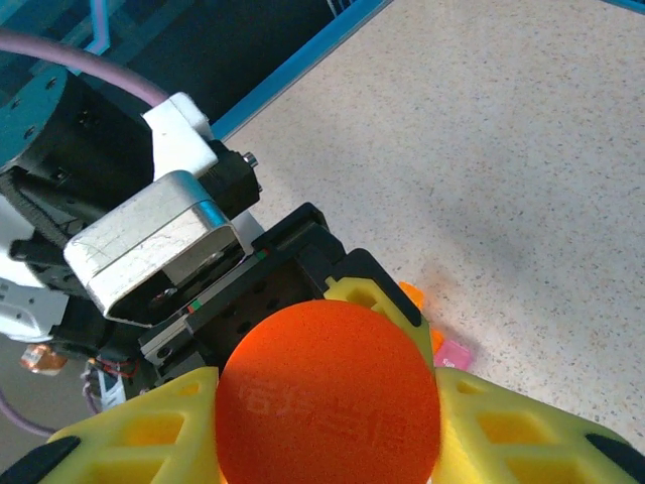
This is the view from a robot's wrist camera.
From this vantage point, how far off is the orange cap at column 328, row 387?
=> The orange cap at column 328, row 387 sits about 3 in away.
